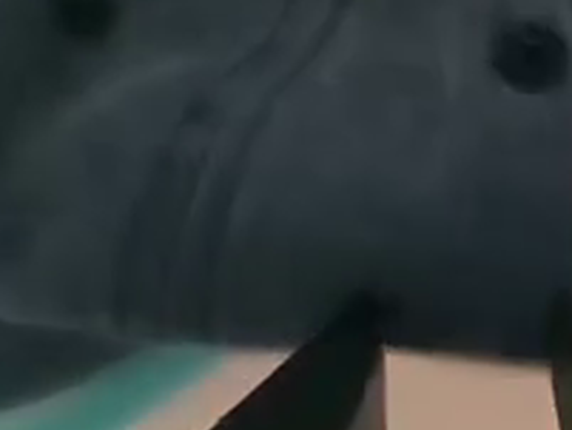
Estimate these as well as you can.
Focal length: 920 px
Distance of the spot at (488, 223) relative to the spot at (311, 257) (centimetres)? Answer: 2.2 cm.
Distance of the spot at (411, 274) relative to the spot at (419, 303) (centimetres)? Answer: 0.3 cm.
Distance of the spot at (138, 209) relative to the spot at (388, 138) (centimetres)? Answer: 3.3 cm.
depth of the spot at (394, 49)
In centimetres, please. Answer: 11.5 cm.
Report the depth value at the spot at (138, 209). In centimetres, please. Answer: 12.0 cm.
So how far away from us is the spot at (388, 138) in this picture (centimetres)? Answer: 11.2 cm.
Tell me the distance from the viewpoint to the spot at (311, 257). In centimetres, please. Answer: 11.3 cm.
